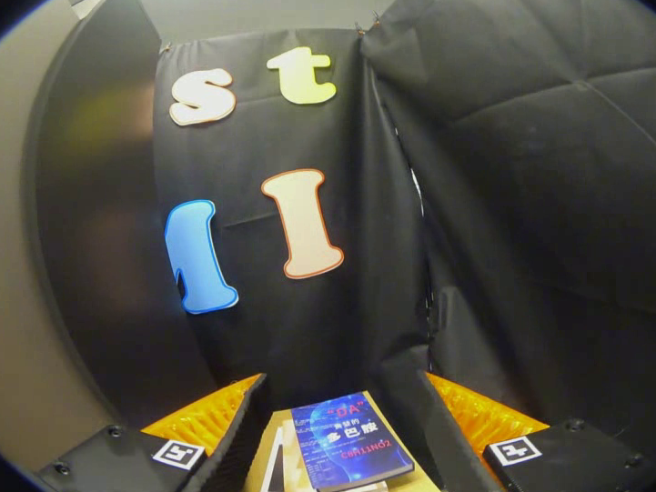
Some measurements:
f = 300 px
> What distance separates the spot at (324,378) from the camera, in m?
Roughly 0.784 m.
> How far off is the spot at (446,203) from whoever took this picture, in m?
Estimated at 0.620 m.
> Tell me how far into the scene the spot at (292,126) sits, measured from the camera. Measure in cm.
The depth is 74.9 cm.
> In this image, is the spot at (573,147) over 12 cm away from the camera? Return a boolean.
True
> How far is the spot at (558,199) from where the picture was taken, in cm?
Around 33.2 cm.
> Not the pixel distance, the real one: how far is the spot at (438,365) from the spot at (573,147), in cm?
About 70.4 cm apart.
